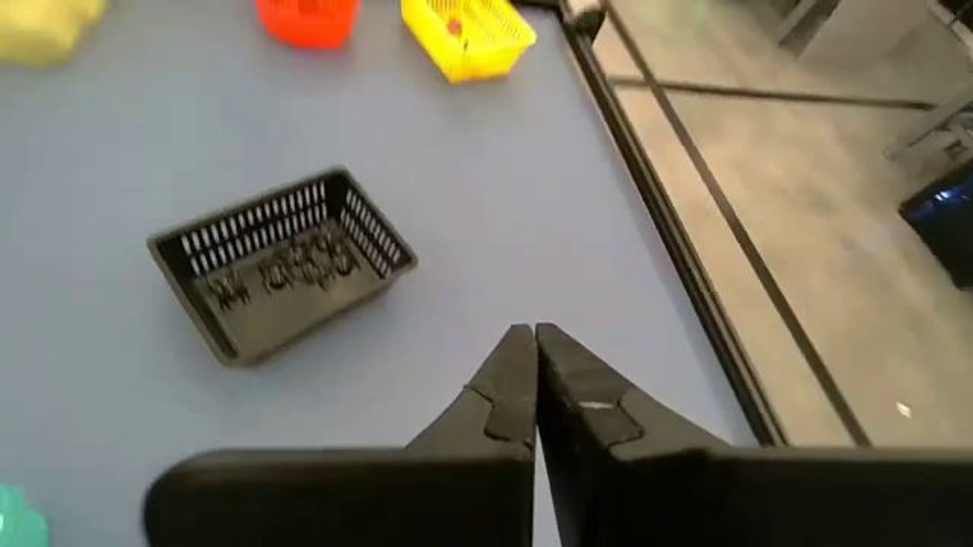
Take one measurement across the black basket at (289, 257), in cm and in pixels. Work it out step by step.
Physical span ≈ 10.7 cm
Edge pixels: (252, 199), (320, 321)
Apparent span = √((320 - 252)² + (321 - 199)²) = 140 px
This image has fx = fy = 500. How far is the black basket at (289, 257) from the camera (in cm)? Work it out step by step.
Depth = focal length · physical span / apparent span = 500 · 10.7 / 140 = 38.2 cm
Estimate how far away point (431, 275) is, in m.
0.448
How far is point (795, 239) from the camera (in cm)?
210.1
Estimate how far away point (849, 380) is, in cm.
176.8
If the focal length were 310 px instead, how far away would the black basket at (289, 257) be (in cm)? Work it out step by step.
Depth = focal length · physical span / apparent span = 310 · 10.7 / 140 = 23.7 cm
